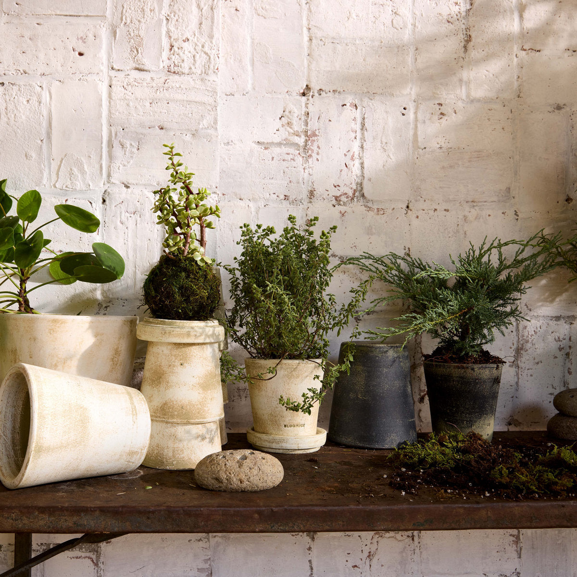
What distance is the clump of moss near <181, 289> from the camera at? -> 1.18 metres
Between the cream ceramic planter near <181, 390> and the clump of moss near <181, 289>, what's the distance? -> 0.15 metres
What distance separates the round river rock near <239, 470> from the dark gray metal pot near <374, 398>? -> 0.29 metres
What depth does the camera see the dark gray metal pot near <374, 398> at? -> 1.24 metres
What's the range from the camera to the cream ceramic planter near <181, 390>? -> 1.15 metres
Camera-to-round river rock near <239, 470> range? -> 1.06 metres
